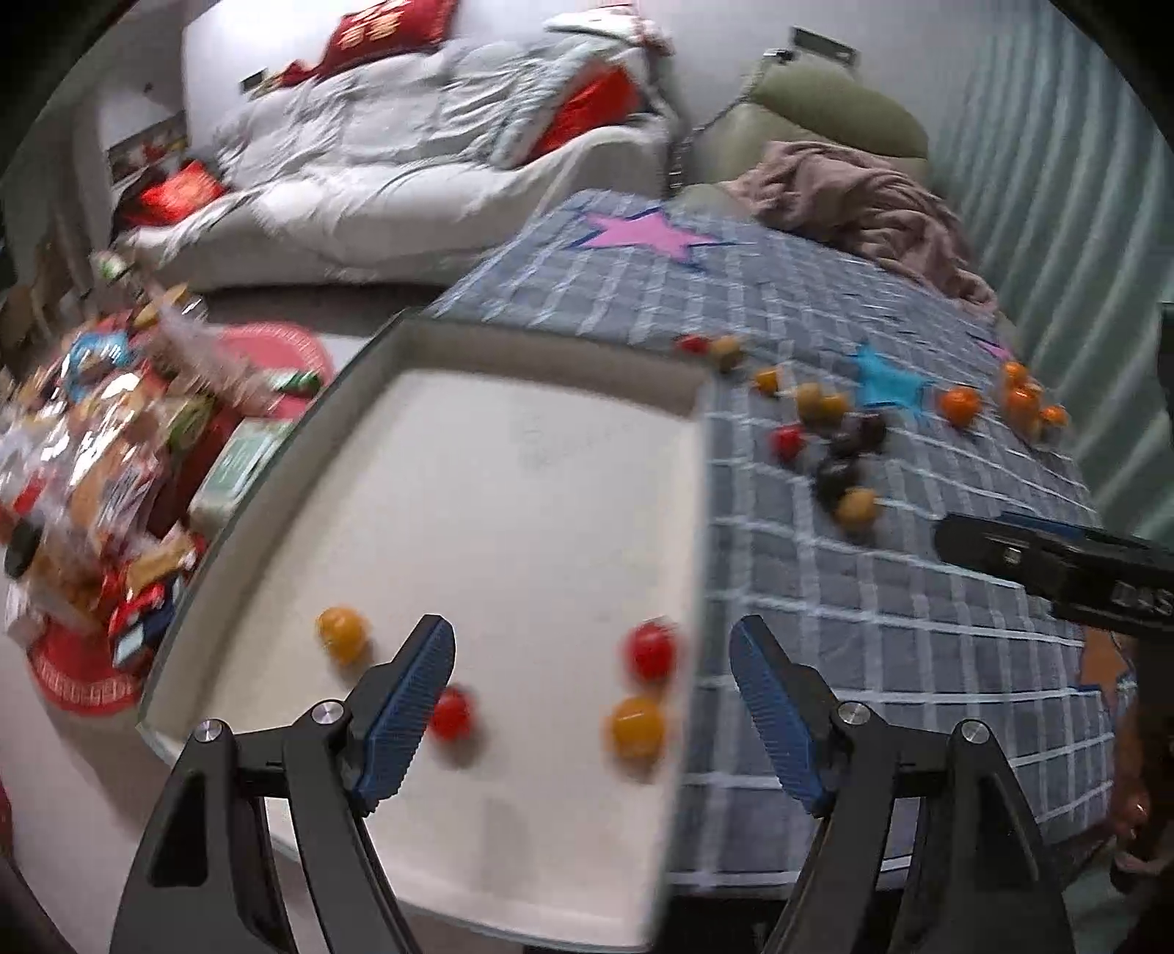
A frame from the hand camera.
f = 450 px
**Question:** A guess about which side of the red tomato at (x=650, y=650) the dark fruit at (x=837, y=475) is on turned out incorrect. Which side was guessed, left or right?
**Answer:** left

**Question:** If we keep only the pixel columns to the left of the dark fruit at (x=837, y=475)'s center, is the red tomato at (x=650, y=650)'s center kept?
**Answer:** yes

